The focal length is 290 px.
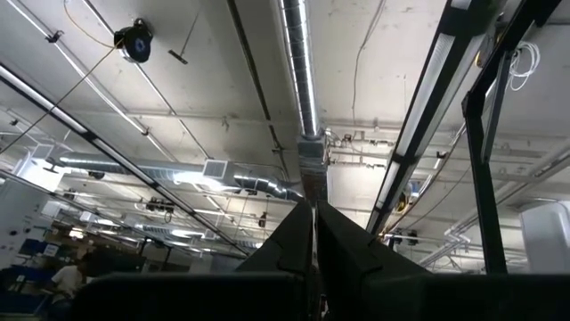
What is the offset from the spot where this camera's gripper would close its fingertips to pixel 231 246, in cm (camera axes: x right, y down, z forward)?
(-103.4, 149.0, 513.5)

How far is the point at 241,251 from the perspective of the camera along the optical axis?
17.051ft

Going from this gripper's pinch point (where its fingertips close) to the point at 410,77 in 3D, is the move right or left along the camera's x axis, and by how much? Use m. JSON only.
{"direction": "right", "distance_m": 0.906}

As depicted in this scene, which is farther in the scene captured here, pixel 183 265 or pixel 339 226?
pixel 183 265

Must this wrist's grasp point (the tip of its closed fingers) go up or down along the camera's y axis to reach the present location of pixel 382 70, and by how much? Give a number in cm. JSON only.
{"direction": "up", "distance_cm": 70.6}

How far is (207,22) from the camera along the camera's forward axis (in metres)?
1.989

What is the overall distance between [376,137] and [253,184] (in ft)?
5.309

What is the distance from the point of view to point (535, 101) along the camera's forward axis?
7.275ft

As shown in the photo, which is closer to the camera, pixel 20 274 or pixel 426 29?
pixel 426 29

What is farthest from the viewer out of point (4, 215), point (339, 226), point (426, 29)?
point (4, 215)

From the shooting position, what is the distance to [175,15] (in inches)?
77.95

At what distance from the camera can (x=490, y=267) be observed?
2.246ft

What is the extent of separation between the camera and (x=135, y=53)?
6.860 ft

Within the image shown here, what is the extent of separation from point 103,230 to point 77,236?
40.6 cm

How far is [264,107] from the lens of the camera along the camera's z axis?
2.663m

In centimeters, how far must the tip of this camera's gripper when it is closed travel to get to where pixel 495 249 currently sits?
80.2

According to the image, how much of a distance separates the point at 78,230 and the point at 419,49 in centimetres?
586.6

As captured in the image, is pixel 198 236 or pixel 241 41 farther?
pixel 198 236

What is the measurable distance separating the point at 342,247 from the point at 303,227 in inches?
0.55

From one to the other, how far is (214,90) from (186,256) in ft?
11.794

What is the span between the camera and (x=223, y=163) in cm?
363.6

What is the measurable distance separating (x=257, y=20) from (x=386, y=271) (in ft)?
6.931

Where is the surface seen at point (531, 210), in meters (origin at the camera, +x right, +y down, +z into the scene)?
(2.849, 0.553, 3.331)

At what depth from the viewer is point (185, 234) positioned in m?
5.179

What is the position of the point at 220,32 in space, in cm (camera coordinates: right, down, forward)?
(-47.7, -93.1, 204.4)

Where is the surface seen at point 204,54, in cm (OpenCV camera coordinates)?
(-64.5, -84.4, 223.4)

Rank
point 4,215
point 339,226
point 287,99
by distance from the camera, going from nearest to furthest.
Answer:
point 339,226
point 287,99
point 4,215
